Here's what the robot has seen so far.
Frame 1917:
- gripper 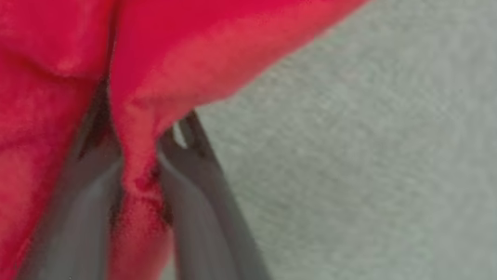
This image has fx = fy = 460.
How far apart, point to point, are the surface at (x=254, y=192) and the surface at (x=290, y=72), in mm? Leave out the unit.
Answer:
38
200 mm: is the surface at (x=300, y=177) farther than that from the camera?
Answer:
no
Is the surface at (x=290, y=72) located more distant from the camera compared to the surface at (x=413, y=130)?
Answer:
no
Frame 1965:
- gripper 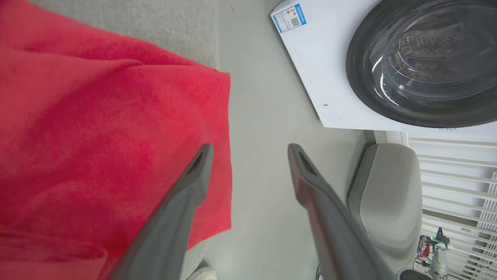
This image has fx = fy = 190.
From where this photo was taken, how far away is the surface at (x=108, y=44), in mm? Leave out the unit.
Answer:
98
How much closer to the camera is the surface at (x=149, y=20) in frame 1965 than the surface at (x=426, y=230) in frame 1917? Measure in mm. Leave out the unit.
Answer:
67
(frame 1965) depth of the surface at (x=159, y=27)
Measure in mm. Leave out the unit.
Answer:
127
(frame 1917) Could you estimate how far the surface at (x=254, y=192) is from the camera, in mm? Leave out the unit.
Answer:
148
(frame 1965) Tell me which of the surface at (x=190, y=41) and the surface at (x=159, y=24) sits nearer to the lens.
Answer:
surface at (x=159, y=24)
